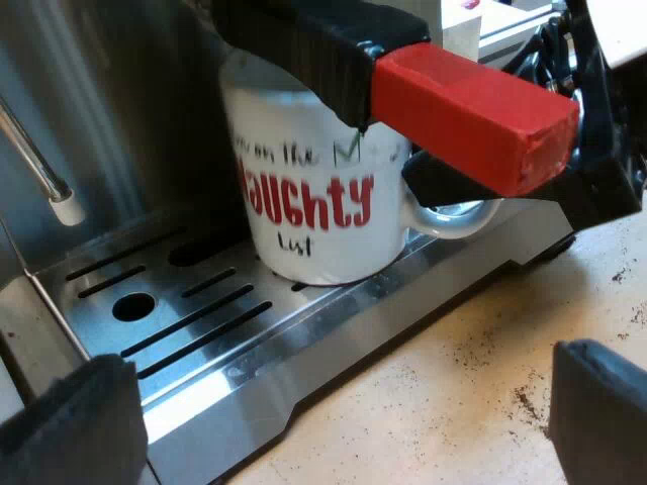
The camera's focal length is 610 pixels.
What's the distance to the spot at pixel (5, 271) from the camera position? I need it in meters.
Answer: The range from the camera to the spot at pixel (5, 271) is 0.300 m.
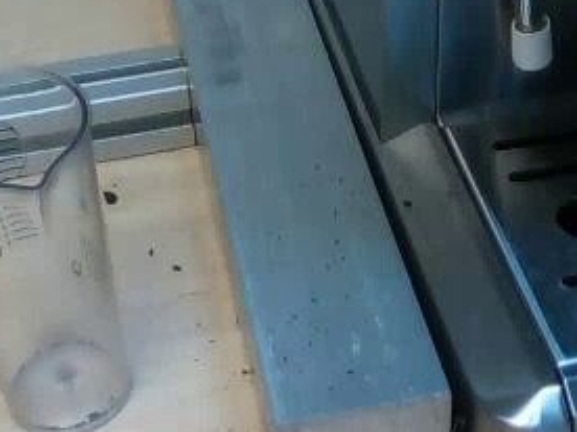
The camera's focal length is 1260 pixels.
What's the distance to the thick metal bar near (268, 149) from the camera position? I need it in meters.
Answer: The range from the camera to the thick metal bar near (268, 149) is 0.423 m.
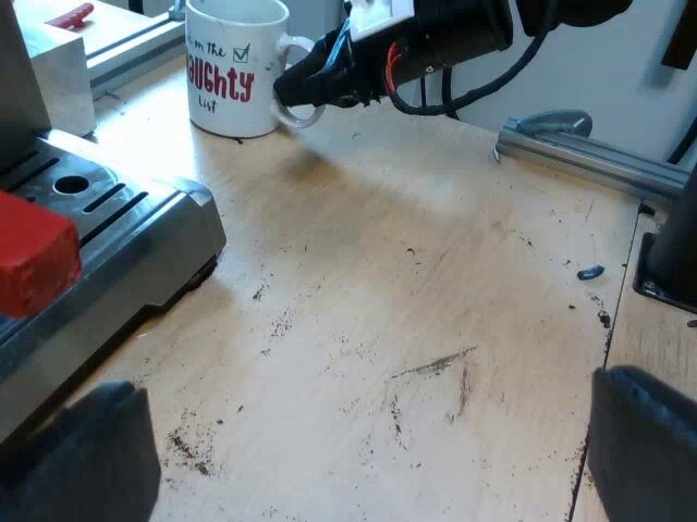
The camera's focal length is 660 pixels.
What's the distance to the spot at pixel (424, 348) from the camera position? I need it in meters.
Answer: The range from the camera to the spot at pixel (424, 348) is 0.405 m.
